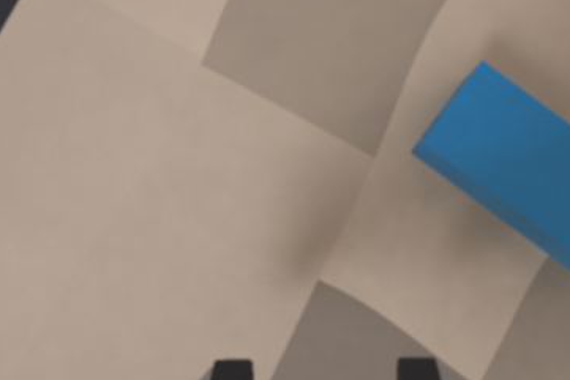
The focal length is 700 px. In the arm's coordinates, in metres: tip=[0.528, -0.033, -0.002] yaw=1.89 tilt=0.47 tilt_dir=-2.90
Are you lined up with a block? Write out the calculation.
Block: at (540, 175)
Where the gripper would land: (320, 350)
Error right in the picture ≈ 0.055 m
Error up in the picture ≈ 0.045 m
Picture right, in the arm's axes = (cos(yaw), sin(yaw)) = (cos(1.89), sin(1.89)) = (-0.314, 0.949)
Picture up, in the arm's axes = (-sin(yaw), cos(yaw)) = (-0.949, -0.314)
Move = error right * picture right + error up * picture up = 0.055 * (-0.314, 0.949) + 0.045 * (-0.949, -0.314) = (-0.060, 0.038) m
New position = tip + move = (0.528, -0.033) + (-0.060, 0.038) = (0.468, 0.005) m
Distance to move = sqrt((-0.060)^2 + 0.038^2) = 0.071 m
Lined up (within 0.02 m)? 0.071 >= 0.02, so no
